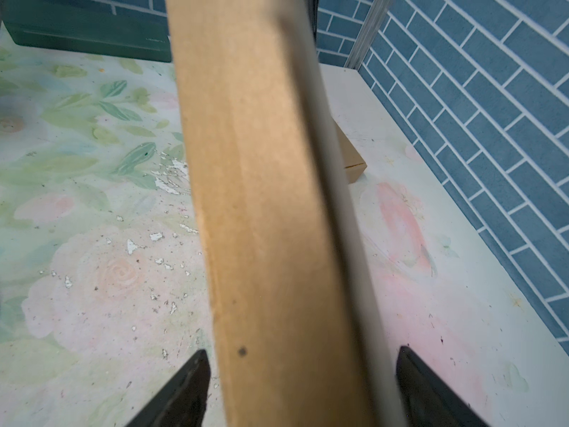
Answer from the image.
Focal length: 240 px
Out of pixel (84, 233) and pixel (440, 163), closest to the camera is pixel (84, 233).
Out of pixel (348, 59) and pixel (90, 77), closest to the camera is pixel (90, 77).
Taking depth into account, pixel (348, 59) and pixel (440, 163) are 411 mm apart.
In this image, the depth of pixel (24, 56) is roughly 357 mm.
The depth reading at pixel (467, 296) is 369 mm.
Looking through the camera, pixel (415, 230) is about 414 mm away.
